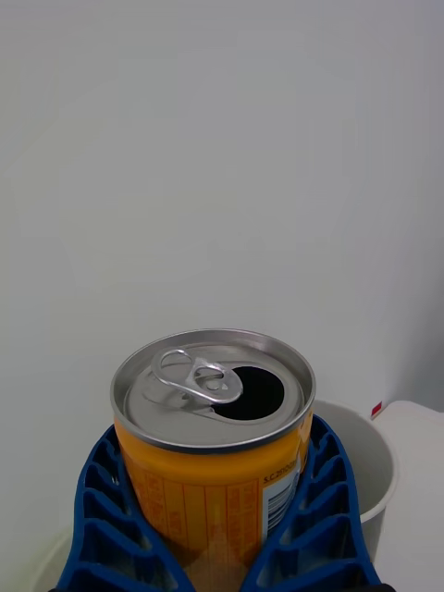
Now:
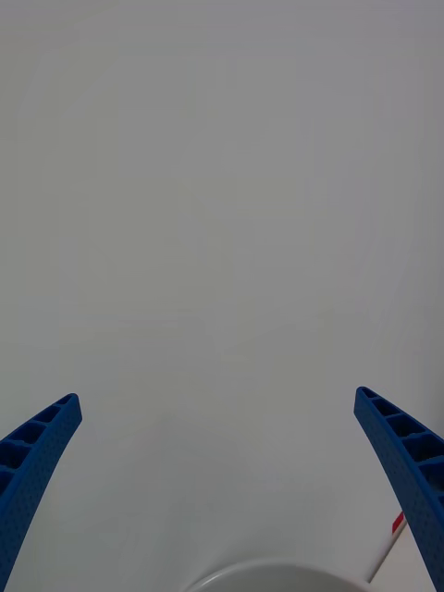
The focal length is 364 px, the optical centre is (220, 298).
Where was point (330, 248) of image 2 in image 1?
[335, 220]
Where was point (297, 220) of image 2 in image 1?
[315, 204]
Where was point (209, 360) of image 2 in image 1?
[262, 286]
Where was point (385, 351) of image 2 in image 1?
[370, 289]
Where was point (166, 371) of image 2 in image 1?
[241, 291]
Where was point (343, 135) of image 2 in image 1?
[348, 145]
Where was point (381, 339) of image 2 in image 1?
[368, 280]
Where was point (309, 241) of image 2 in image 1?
[322, 217]
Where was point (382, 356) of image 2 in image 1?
[368, 292]
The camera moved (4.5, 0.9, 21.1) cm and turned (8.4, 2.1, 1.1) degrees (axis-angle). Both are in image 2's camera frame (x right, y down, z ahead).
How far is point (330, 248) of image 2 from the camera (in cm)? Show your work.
Same point in image 1: (335, 220)
Lens distortion: small
With the camera's turn undone = (335, 220) rotated by (-8.4, -2.1, -1.1) degrees = (317, 273)
Shift in y = 273 - 248 = 25 px
Pixels from centre = 273 - 298 = -25 px
Depth = (focal length * move down - pixels from centre * move ahead) / shift = (364 * 0.9 - (-25) * 21.1) / 25 = (327.6 - (-527.5)) / 25 = 855.1 / 25 = 34.2 cm
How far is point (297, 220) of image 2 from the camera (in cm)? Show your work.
Same point in image 1: (315, 204)
Lens distortion: small
With the camera's turn undone = (315, 204) rotated by (-8.4, -2.1, -1.1) degrees = (297, 258)
Shift in y = 258 - 220 = 38 px
Pixels from centre = 258 - 298 = -40 px
Depth = (focal length * move down - pixels from centre * move ahead) / shift = (364 * 0.9 - (-40) * 21.1) / 38 = (327.6 - (-844)) / 38 = 1171.6 / 38 = 30.8 cm
